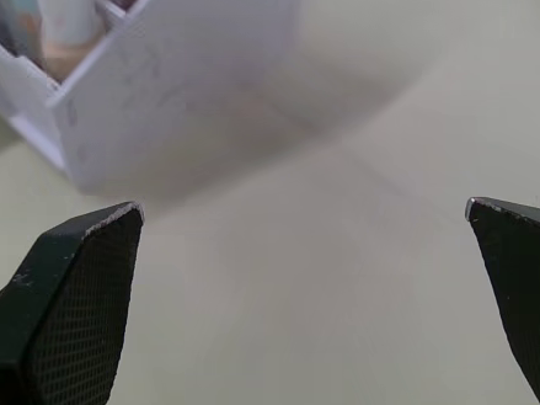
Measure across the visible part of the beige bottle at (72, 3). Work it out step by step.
Physical span: about 2.5 cm
Opposite edges: (39, 9), (93, 0)
Span in the image = sqrt((93 - 39)^2 + (9 - 0)^2) = 55 px
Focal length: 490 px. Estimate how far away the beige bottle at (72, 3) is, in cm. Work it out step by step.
Distance = focal length * physical span / span in the image = 490 * 2.5 / 55 = 22.3 cm
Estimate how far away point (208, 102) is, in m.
0.322
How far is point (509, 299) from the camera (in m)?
0.087
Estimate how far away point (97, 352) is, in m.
0.074
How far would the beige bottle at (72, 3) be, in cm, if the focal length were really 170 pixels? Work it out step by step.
Distance = focal length * physical span / span in the image = 170 * 2.5 / 55 = 7.7 cm
